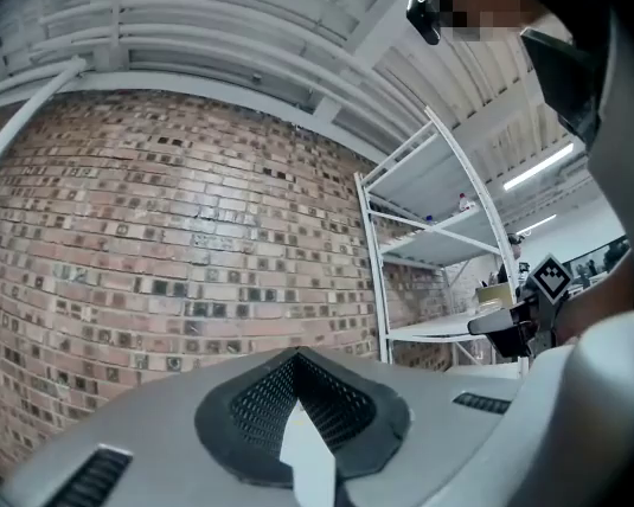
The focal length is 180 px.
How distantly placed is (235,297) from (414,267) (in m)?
1.21

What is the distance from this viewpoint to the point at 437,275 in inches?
56.90

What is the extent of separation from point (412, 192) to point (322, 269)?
0.87 meters

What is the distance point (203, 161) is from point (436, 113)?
2.32 metres

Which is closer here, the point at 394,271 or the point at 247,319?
the point at 247,319

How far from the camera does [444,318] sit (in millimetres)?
1110

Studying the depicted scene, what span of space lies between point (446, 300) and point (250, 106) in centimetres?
213.6

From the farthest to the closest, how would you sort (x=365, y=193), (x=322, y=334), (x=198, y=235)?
1. (x=365, y=193)
2. (x=322, y=334)
3. (x=198, y=235)

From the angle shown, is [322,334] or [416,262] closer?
[322,334]

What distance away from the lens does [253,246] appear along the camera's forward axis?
0.68 m

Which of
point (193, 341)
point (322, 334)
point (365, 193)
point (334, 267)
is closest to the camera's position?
point (193, 341)

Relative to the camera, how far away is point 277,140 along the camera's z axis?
95.4 cm

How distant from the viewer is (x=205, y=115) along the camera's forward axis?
74.5 cm

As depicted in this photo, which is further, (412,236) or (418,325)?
(418,325)

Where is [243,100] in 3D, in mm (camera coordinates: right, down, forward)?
(-471, -1042, 929)

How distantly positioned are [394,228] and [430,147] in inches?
24.02

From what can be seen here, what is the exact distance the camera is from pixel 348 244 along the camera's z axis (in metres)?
0.96

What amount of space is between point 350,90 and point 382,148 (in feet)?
3.56

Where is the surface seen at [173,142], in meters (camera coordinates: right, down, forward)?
(-0.659, -0.527, 0.610)

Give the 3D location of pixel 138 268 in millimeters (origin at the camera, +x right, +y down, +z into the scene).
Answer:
(-587, 50, 430)

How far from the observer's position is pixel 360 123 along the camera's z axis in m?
1.69

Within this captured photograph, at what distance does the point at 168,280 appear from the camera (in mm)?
480

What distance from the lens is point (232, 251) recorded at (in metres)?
0.63
